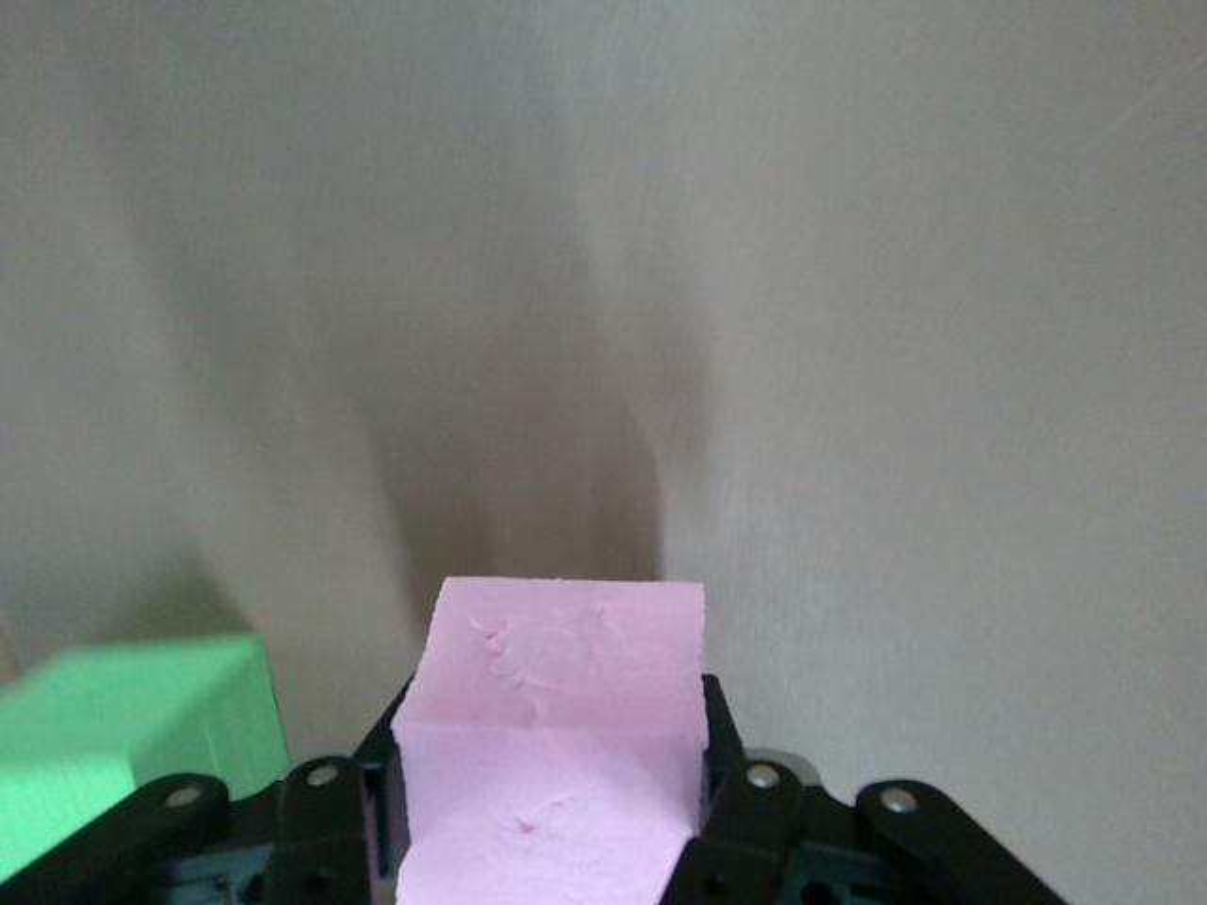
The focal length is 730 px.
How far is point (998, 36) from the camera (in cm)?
18.4
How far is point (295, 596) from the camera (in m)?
0.214
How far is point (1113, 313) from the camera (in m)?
0.198
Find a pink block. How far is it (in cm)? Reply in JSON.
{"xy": [551, 726], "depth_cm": 13.1}
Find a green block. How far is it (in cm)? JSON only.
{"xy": [110, 717], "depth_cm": 18.1}
